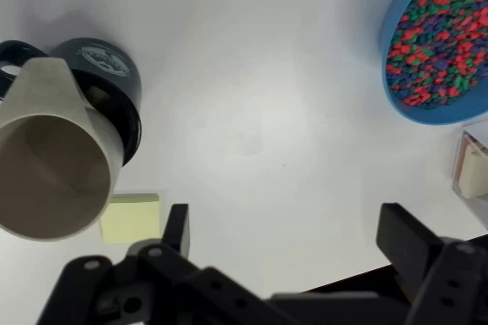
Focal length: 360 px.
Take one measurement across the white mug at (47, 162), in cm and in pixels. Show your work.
True span ≈ 9.5 cm
Opposite edges: (8, 231), (85, 99)
Span in pixels = √((85 − 8)² + (231 − 99)²) = 153 px
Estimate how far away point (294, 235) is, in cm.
56.7
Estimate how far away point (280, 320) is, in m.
0.076
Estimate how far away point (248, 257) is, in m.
0.587
